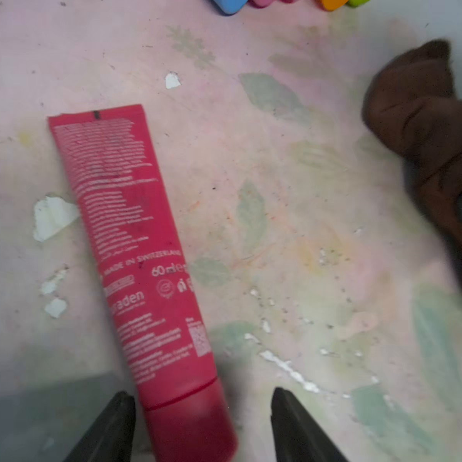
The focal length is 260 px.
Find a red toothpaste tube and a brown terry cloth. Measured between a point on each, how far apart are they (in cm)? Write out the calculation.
Red toothpaste tube: pixel (104, 141), depth ≈ 11.2 cm
Brown terry cloth: pixel (461, 140), depth ≈ 14.7 cm
Offset in the image plane ≈ 19.0 cm
Depth offset = 14.7 - 11.2 = 3.5 cm
Distance = sqrt(offset in the image plane^2 + depth offset^2) = sqrt(19.0^2 + 3.5^2) = 19.3 cm
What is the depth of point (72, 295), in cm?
10.6
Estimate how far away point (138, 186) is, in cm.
10.7
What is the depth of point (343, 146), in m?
0.166
